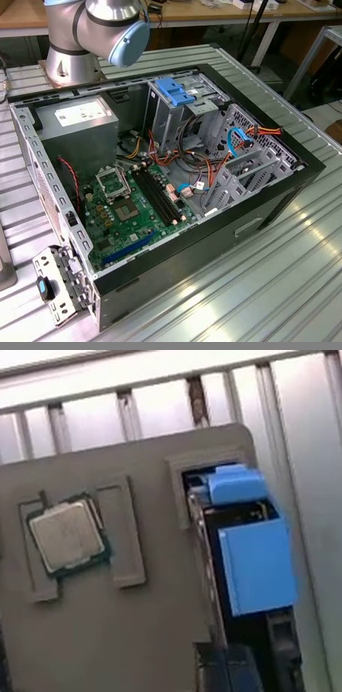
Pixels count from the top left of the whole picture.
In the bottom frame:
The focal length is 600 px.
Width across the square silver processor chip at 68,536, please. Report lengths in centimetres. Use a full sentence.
The real width of the square silver processor chip at 68,536 is roughly 3.7 centimetres.
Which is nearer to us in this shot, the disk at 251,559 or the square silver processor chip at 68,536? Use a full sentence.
Of the disk at 251,559 and the square silver processor chip at 68,536, the camera is closer to the disk.
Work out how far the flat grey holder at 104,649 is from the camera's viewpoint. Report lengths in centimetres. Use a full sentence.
From where the picture was taken, the flat grey holder at 104,649 is about 32.8 centimetres away.
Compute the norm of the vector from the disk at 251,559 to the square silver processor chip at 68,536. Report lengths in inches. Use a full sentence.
The disk at 251,559 and the square silver processor chip at 68,536 are 6.4 inches apart.
